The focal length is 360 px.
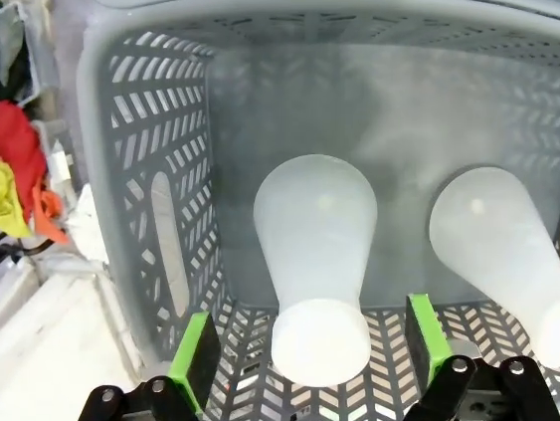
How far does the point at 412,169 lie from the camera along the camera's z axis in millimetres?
237

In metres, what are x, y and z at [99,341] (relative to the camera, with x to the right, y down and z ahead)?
(-0.778, 0.566, 1.358)

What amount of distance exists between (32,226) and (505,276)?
134.5 cm

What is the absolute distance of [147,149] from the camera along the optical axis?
0.518ft

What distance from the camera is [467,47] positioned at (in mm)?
185

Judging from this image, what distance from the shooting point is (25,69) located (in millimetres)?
966

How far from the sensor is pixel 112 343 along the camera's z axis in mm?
1443

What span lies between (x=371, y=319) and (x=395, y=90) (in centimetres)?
17.3

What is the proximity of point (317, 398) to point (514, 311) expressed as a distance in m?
0.129

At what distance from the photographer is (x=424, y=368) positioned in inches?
4.04

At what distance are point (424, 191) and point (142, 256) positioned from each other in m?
0.189

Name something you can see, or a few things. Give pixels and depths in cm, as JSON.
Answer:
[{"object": "basket wall", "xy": [154, 219], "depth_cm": 16.7}, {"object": "flask", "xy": [316, 239], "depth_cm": 17.5}]

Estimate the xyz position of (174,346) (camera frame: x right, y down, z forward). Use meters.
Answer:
(-0.058, 0.074, 0.183)

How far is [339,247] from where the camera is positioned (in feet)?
0.566

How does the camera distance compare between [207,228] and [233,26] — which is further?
[207,228]

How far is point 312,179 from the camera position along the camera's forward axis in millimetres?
216

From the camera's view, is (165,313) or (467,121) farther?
(467,121)

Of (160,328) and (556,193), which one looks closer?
(160,328)
